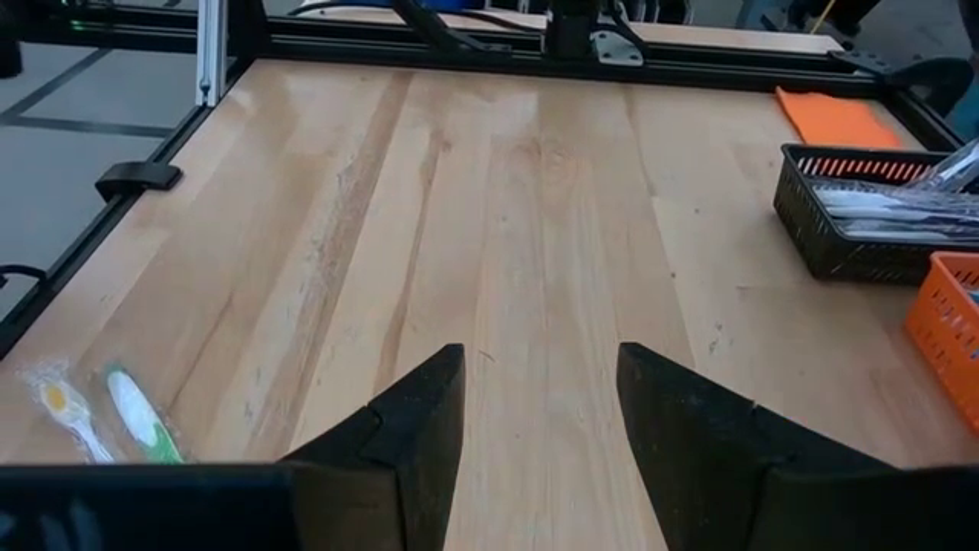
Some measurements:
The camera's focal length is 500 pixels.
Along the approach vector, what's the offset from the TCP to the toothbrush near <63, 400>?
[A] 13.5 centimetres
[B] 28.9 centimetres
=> [A]
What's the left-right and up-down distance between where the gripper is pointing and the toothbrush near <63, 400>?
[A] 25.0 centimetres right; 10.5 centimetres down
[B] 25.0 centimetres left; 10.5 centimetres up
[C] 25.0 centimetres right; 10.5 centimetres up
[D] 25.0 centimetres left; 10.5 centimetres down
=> [D]
